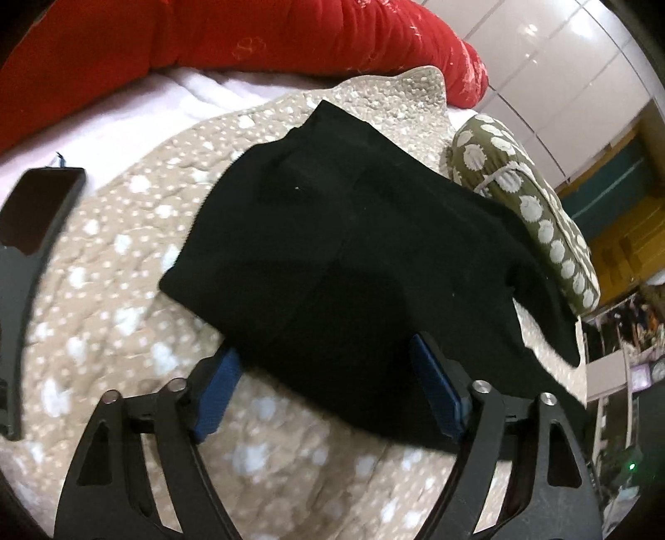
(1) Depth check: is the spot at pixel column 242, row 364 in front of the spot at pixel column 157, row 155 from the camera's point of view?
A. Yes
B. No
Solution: A
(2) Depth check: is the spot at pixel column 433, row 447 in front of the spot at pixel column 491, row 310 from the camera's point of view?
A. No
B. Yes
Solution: B
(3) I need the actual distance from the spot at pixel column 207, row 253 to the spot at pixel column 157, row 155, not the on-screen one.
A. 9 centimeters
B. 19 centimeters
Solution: A
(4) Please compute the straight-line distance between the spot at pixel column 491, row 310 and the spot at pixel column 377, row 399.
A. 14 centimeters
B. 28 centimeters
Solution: A
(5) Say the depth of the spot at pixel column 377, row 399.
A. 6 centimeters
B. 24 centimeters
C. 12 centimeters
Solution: C
